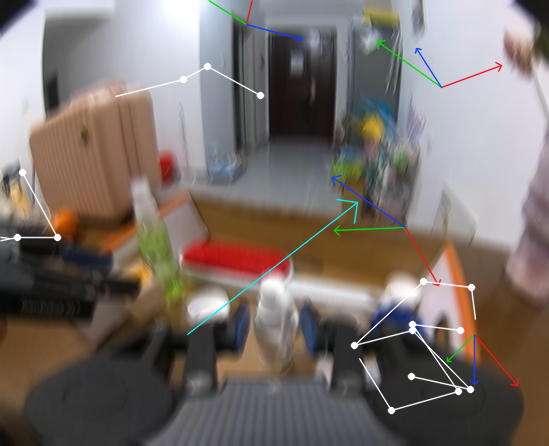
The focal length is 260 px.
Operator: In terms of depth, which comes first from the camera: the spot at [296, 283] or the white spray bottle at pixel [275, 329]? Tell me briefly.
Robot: Looks like the white spray bottle at pixel [275, 329].
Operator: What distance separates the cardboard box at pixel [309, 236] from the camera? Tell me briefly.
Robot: I'd estimate 28.3 cm.
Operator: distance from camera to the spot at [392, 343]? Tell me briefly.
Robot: It's 7.4 cm away.
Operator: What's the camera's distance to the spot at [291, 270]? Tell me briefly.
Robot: It's about 25.9 cm away.
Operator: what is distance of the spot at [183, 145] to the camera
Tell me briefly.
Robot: Around 250.0 cm.
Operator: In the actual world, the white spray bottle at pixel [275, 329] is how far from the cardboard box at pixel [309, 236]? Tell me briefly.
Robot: Just about 16.5 cm.
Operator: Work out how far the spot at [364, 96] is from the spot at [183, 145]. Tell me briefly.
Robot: About 200.2 cm apart.
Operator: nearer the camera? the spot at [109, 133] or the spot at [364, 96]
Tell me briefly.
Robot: Should be the spot at [109, 133].
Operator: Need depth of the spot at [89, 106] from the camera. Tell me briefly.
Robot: It's about 26.1 cm away.
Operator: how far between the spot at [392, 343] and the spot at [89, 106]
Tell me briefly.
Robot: About 44.4 cm, straight-line.
